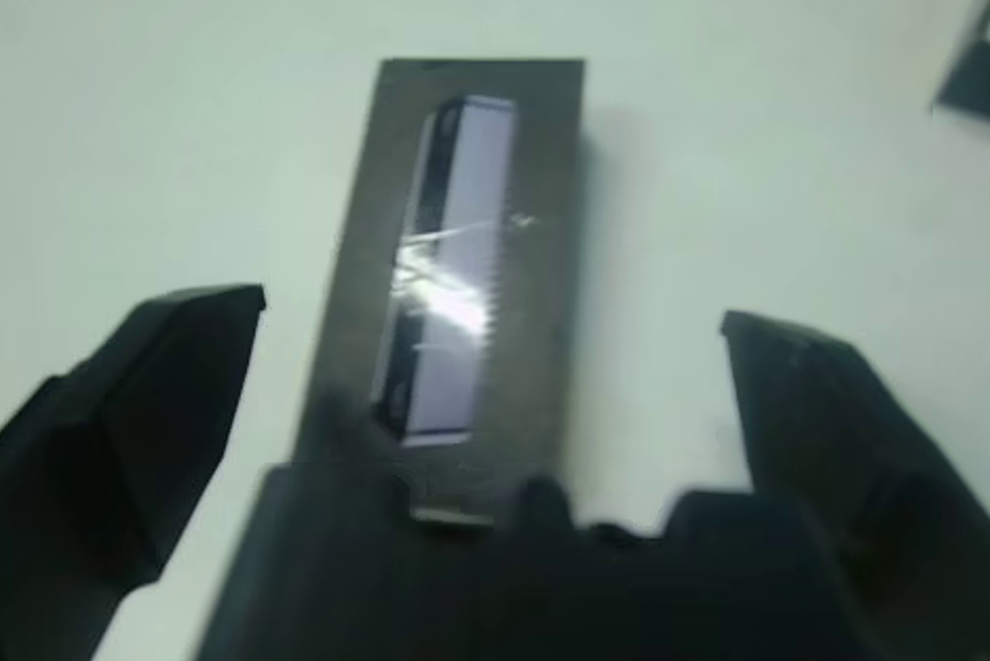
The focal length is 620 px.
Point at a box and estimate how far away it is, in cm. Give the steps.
Pixel: (450, 309)
Endpoints: (334, 275), (574, 297)
Size in the image = √((574 - 334)² + (297 - 275)²) = 241 px
Real size ≈ 5.7 cm
Depth = focal length · real size / size in the image = 620 · 5.7 / 241 = 14.7 cm
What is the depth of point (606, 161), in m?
0.178
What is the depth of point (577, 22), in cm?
19.7
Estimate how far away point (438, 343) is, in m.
0.138
